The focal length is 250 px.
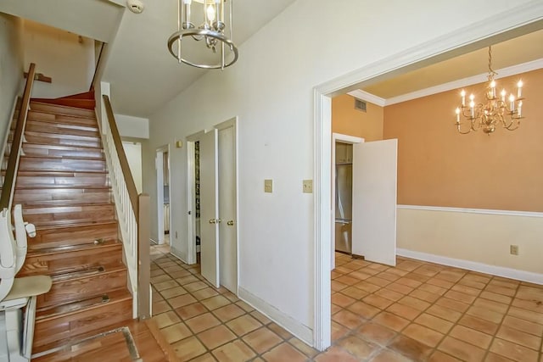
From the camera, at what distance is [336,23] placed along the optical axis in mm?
1870

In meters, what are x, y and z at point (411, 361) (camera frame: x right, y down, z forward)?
(1.07, 1.38, 1.87)

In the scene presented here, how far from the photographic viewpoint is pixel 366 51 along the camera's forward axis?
169cm

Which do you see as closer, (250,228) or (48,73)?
(250,228)

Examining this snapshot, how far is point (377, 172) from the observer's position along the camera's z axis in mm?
3998

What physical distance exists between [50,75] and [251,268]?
5324 millimetres

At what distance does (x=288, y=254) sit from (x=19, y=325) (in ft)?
6.34

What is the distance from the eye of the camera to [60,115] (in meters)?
3.69

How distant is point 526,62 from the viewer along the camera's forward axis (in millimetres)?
3268

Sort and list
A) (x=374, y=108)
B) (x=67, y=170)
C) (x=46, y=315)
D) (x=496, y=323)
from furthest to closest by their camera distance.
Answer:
1. (x=374, y=108)
2. (x=67, y=170)
3. (x=496, y=323)
4. (x=46, y=315)

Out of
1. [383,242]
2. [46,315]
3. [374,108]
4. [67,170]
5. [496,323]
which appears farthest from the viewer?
[374,108]

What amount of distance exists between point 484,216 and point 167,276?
4.74 meters

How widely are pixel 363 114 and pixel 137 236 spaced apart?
13.1ft

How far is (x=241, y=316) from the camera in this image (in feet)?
8.29

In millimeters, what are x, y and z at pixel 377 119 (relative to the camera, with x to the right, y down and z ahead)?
(2035, -1193, 4723)

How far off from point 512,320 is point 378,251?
174 centimetres

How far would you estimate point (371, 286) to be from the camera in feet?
10.5

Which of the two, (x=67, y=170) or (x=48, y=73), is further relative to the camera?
(x=48, y=73)

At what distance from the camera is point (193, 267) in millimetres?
3967

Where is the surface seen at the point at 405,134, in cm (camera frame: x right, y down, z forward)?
(248, -87, 455)

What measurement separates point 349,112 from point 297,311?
126 inches

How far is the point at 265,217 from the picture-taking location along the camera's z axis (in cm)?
255

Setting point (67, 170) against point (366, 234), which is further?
point (366, 234)
